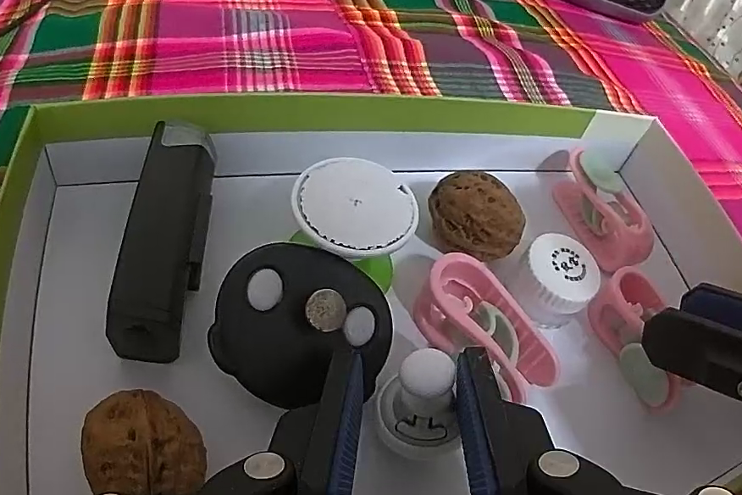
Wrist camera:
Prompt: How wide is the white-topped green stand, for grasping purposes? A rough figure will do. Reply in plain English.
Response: I'd say 3 centimetres.

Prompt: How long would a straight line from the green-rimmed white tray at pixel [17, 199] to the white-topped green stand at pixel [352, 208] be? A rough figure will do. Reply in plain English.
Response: My estimate is 9 centimetres.

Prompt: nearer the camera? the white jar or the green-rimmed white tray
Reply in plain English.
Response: That would be the green-rimmed white tray.

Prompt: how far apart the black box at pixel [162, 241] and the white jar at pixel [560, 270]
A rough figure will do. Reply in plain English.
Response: About 12 centimetres.

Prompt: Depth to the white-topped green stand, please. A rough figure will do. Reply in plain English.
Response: Maybe 13 centimetres.

